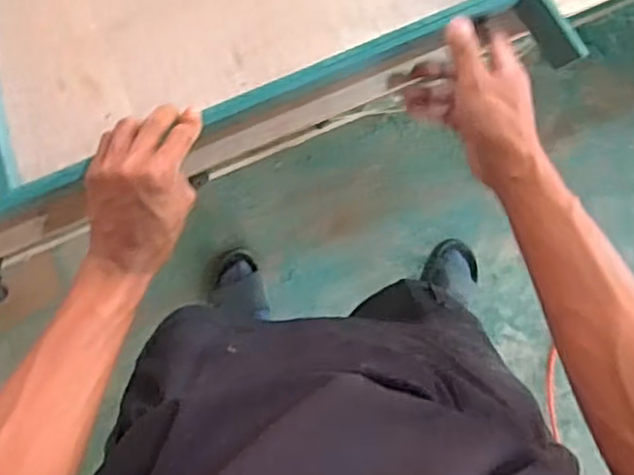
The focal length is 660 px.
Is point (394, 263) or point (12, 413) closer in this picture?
point (12, 413)

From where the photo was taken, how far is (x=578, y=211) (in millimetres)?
481

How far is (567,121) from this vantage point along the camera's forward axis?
148.3cm

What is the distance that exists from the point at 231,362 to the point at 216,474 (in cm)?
14.4

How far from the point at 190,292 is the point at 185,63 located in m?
0.84

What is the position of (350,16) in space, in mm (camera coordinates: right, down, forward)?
(30, -204, 589)

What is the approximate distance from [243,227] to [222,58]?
81.0 cm

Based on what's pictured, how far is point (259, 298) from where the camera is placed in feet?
4.51

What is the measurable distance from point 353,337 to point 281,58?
24.7cm

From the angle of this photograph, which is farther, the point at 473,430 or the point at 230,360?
the point at 230,360

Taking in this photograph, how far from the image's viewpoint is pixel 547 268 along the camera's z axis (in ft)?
1.58

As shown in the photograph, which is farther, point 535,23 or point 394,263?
point 394,263

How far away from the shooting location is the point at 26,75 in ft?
1.78

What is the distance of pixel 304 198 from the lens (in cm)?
140.6

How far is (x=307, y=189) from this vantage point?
140.6 centimetres

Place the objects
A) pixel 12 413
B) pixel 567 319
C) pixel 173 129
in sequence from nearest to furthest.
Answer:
pixel 12 413 → pixel 567 319 → pixel 173 129

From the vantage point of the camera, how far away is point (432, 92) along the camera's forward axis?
587 mm

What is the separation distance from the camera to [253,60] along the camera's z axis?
574 millimetres

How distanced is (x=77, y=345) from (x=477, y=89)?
1.152ft

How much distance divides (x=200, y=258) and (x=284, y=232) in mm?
182

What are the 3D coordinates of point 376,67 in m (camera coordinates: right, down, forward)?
(0.052, -0.155, 0.588)

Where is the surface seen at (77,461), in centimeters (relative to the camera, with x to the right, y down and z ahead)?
(-15.4, 13.9, 43.3)

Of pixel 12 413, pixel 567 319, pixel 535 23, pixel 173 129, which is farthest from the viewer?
pixel 535 23
